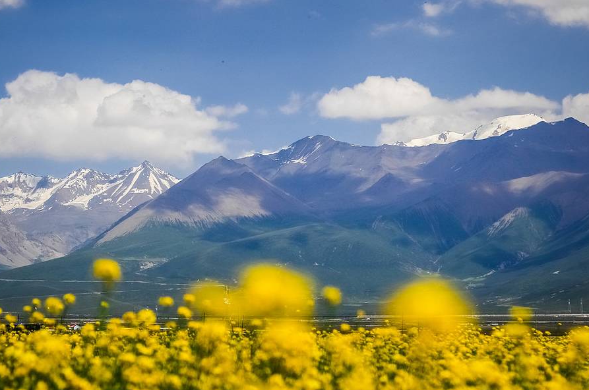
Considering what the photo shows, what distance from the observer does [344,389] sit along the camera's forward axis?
11.8m

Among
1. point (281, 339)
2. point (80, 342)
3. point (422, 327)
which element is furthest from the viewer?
point (422, 327)

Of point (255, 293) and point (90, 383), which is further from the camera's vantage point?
point (255, 293)

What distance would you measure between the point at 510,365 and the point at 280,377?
32.5 ft

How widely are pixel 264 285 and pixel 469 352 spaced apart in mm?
7213

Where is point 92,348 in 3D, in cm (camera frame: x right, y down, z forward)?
(-496, 379, 1489)

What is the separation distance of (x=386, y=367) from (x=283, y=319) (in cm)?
319

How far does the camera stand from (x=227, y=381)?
11621 mm

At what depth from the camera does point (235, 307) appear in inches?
829

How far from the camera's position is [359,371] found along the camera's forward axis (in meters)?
13.8

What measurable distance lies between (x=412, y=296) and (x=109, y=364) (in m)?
12.2

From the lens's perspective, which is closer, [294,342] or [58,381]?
[58,381]

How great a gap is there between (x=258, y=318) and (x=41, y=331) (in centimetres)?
647

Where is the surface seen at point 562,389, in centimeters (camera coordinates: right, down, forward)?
(530, 386, 1257)

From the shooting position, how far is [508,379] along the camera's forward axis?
45.6 feet

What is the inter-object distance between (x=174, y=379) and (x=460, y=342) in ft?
49.9

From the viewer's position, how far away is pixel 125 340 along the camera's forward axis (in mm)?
16909

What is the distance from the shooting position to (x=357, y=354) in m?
16.5

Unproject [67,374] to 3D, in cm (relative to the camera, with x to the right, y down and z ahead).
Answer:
(-394, 313, 1052)

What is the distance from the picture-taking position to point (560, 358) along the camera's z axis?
19923mm

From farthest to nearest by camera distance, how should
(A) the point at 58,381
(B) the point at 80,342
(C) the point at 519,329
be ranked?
(C) the point at 519,329
(B) the point at 80,342
(A) the point at 58,381

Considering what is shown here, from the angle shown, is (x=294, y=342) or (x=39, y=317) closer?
(x=294, y=342)

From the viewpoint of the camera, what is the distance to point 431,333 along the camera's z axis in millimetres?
20596
